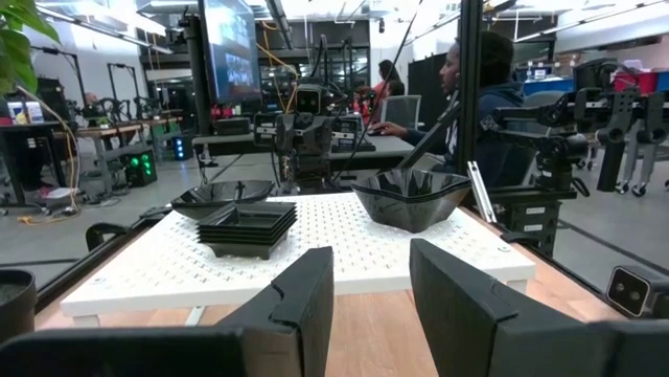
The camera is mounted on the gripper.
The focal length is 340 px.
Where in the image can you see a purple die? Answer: I can't find the purple die in this picture.
